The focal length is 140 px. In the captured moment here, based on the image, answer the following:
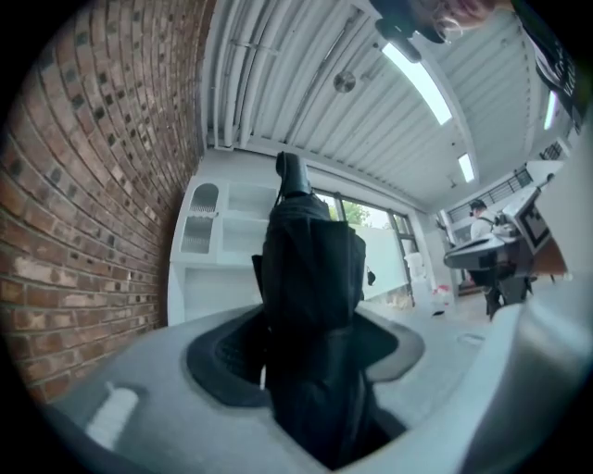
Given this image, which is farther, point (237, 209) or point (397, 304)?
point (397, 304)

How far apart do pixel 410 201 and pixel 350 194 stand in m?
1.91

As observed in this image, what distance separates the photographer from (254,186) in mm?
1048

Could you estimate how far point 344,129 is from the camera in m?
1.52

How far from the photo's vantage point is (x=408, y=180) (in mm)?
2464

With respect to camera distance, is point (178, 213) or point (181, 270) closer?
point (181, 270)

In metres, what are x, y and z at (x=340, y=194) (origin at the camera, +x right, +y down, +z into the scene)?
(0.682, -0.705, 2.360)

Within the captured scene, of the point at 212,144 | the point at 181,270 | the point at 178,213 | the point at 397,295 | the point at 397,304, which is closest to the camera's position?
the point at 181,270

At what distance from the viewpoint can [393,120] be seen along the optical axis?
134.3cm

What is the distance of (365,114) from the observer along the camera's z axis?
131.0 cm

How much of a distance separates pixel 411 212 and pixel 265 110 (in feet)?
13.28

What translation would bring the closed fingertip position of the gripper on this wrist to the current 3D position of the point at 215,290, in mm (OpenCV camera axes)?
(-656, 365, 801)

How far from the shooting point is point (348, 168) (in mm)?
2116

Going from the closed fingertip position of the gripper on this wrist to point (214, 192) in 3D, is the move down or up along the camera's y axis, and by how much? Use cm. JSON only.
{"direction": "up", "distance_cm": 36.2}

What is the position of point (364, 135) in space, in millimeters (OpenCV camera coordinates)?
(870, -1378, 1600)

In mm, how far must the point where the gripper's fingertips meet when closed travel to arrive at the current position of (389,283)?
2796

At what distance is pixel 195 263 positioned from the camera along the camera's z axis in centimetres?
69.3

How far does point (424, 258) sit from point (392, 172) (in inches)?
91.05

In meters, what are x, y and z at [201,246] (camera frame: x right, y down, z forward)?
(-0.620, 0.074, 0.754)

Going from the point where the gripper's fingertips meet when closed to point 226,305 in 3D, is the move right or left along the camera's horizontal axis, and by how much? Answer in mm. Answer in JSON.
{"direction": "left", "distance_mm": 573}

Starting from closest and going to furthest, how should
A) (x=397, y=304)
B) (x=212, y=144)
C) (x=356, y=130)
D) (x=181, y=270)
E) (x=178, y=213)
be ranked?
(x=181, y=270)
(x=178, y=213)
(x=212, y=144)
(x=356, y=130)
(x=397, y=304)

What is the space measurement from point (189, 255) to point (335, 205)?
215.6 centimetres

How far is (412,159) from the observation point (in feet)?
6.36

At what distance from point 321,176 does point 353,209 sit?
0.95 meters

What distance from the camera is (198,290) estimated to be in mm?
855

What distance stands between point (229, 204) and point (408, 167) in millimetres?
3016

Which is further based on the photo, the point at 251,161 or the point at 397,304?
the point at 397,304
